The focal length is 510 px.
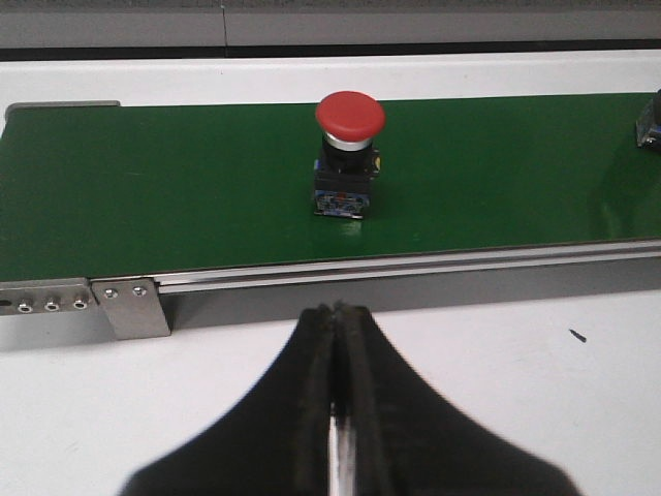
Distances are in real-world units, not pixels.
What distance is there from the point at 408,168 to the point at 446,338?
0.122 meters

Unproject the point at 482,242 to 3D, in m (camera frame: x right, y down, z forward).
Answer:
(0.096, 0.011, 0.320)

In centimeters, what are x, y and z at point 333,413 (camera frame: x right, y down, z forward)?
(0.0, 3.8, 10.3)

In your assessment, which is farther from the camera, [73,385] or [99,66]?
[99,66]

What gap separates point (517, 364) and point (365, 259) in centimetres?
13.4

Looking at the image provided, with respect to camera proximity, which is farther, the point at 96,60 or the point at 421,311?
the point at 96,60

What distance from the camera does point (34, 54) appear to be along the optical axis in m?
0.515

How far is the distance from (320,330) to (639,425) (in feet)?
1.032

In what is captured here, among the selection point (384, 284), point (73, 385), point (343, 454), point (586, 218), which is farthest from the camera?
point (384, 284)

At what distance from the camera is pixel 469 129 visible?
1.280 ft

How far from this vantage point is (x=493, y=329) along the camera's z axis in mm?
362

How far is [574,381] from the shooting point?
1.117 ft

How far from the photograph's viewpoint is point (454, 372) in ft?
1.111

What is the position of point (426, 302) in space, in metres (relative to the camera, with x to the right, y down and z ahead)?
(0.070, 0.057, 0.372)

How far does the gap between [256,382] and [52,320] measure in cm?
31.3

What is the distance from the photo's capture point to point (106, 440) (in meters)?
0.296

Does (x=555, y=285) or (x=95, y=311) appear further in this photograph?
(x=555, y=285)

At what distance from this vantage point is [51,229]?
0.303 metres

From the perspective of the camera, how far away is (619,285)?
0.393m

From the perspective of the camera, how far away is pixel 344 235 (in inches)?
12.44

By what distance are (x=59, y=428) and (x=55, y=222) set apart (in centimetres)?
12.1

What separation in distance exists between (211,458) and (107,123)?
352mm

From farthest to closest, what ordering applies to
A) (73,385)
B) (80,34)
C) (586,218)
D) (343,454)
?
(80,34) → (586,218) → (73,385) → (343,454)
